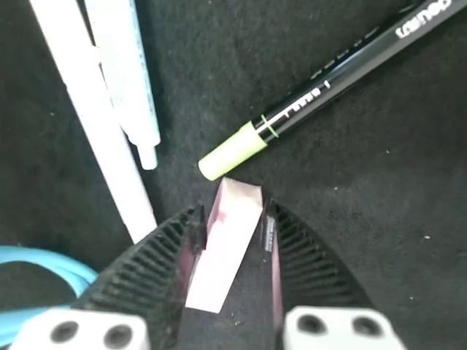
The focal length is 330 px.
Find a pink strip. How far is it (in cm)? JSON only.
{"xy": [227, 255], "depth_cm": 13.7}
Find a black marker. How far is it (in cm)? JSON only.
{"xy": [343, 81], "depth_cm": 11.1}
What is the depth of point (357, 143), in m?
0.125
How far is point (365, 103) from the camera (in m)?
0.118
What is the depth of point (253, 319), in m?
0.174
